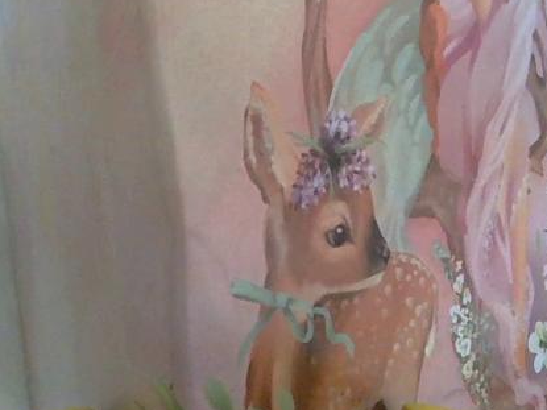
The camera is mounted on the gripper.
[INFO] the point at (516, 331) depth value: 119 mm
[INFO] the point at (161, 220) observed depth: 65 mm
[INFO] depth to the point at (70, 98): 76 mm
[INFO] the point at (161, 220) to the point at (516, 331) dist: 92 mm
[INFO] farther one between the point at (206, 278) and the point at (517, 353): the point at (517, 353)
